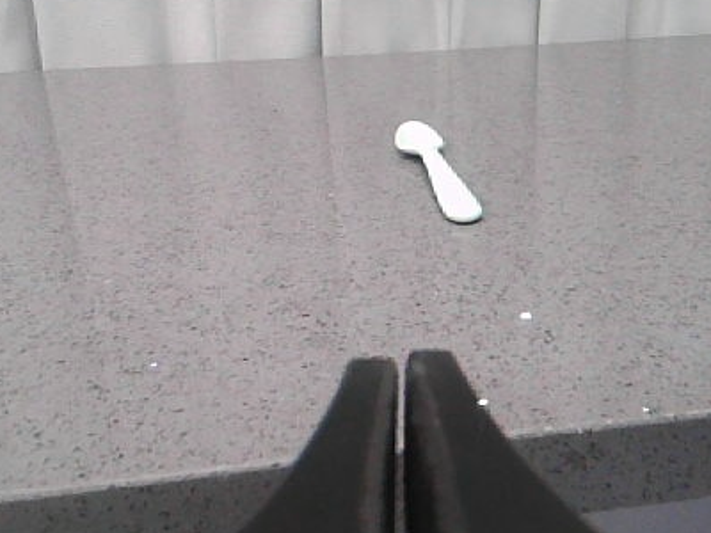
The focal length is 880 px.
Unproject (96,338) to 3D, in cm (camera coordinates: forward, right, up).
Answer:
(38.7, -10.9, -3.0)

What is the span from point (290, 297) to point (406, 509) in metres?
0.303

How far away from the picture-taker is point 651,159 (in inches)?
22.87

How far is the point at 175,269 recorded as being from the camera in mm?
436

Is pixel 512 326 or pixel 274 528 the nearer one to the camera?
pixel 274 528

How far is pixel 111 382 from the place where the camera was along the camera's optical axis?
348 mm

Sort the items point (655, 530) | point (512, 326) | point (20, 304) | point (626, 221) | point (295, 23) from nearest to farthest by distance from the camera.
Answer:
1. point (655, 530)
2. point (512, 326)
3. point (20, 304)
4. point (626, 221)
5. point (295, 23)

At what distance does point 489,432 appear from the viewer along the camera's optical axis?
0.096 meters

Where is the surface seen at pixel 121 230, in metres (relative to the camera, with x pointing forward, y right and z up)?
(0.485, -0.126, 0.020)

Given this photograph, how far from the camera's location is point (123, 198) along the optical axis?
531 millimetres

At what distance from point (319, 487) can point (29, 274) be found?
0.406 meters

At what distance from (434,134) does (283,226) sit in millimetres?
173

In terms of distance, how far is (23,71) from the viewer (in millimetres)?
844

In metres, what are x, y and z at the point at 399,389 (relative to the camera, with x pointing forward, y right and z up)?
(0.115, 0.006, -0.016)

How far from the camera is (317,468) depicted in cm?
8.9

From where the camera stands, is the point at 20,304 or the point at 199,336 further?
the point at 20,304

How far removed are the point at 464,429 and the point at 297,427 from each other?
22.3 cm

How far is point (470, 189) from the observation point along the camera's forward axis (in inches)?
21.34

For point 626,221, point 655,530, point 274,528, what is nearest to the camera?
point 274,528

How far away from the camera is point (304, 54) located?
901mm

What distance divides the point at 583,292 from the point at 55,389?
0.766 ft

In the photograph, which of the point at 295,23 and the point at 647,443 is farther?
the point at 295,23

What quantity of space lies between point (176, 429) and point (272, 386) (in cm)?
4.0
